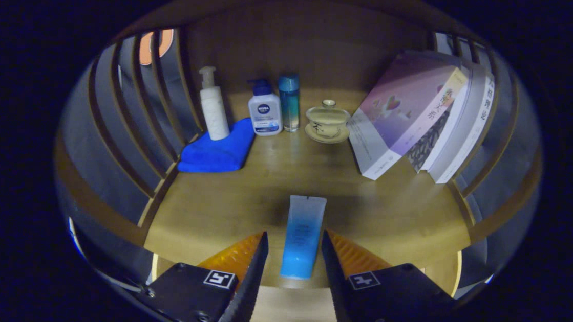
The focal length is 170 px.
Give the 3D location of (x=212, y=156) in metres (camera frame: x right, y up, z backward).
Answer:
(-0.129, 0.011, -0.266)

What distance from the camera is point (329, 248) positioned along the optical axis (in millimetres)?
113

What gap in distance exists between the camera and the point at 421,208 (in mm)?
172

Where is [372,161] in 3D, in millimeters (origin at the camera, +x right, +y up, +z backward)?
(121, 0, -213)

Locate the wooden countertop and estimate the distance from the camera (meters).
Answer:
[208, 212], 0.204 meters

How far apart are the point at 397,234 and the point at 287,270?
0.144 m

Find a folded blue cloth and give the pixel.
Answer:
(218, 153)

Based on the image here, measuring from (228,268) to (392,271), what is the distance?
0.318 ft

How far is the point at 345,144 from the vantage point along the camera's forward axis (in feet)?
1.001

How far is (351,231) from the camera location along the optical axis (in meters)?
0.168

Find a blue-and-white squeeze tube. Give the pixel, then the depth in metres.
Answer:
[303,232], 0.145 metres

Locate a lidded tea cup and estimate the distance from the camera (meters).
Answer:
(327, 121), 0.267 meters

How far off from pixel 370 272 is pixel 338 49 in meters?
0.351

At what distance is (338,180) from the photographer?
0.235m

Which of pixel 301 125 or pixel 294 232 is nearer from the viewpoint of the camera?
pixel 294 232

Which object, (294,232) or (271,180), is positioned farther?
(271,180)

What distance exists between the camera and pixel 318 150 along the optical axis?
0.296 m

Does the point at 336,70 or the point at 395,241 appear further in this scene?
the point at 336,70

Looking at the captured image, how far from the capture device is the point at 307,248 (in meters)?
0.135

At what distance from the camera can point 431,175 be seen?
211 millimetres

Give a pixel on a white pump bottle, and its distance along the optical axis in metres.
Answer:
(213,107), 0.285 metres

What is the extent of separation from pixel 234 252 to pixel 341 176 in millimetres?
194

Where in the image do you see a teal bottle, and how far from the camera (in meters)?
(289, 102), 0.296 meters
